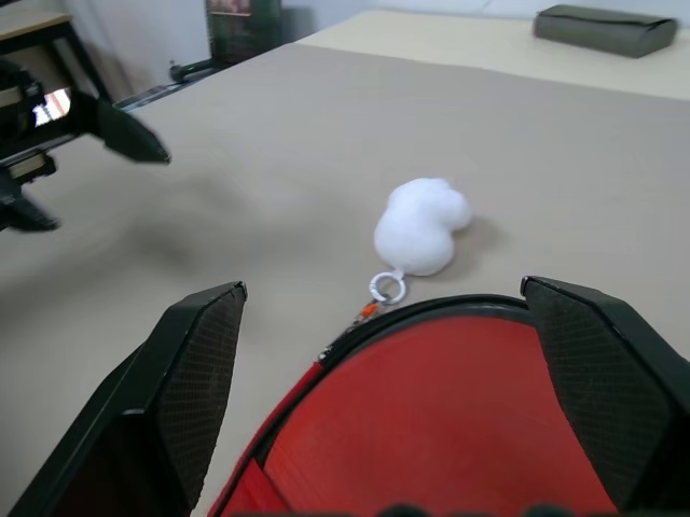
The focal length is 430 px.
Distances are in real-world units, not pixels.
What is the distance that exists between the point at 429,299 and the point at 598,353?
6.81 inches

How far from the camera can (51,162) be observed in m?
0.256

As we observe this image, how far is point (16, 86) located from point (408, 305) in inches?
9.36

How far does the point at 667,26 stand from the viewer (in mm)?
454

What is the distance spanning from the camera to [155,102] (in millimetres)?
584

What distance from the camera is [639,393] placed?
0.064m

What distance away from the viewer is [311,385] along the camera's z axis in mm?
206

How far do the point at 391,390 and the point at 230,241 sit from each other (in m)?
0.174

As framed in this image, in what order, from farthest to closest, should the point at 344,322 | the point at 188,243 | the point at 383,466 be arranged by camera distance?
the point at 188,243 → the point at 344,322 → the point at 383,466

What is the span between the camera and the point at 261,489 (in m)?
0.174

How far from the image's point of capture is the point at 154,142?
9.56 inches

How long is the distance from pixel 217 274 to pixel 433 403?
17.0 cm

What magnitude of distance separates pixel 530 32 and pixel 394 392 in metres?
0.561

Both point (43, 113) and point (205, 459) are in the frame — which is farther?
point (43, 113)

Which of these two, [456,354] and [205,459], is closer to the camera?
[205,459]

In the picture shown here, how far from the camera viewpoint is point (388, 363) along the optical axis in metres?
0.206

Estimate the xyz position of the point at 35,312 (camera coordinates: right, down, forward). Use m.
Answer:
(-0.214, 0.037, 0.296)

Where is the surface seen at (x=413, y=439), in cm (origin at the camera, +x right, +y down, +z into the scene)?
(3.0, 7.6, 17.8)

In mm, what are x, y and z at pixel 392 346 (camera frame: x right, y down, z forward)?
(26, 43, 212)

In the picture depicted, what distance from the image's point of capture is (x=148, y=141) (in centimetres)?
24.2

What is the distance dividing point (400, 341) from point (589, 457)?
0.449 ft

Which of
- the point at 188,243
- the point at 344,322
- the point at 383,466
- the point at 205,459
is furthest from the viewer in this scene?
the point at 188,243

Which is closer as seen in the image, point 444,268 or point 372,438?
point 372,438
